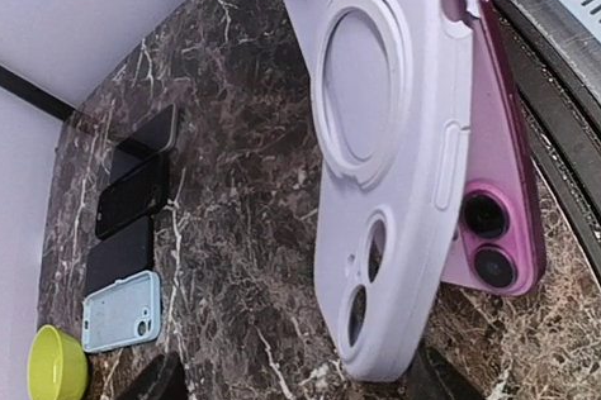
to reach the pink phone at [502, 193] the gripper should move how much each direction in its frame
Measure in meters. Tell me briefly.
I'd say 0.051 m to the right, 0.035 m up and 0.023 m forward.

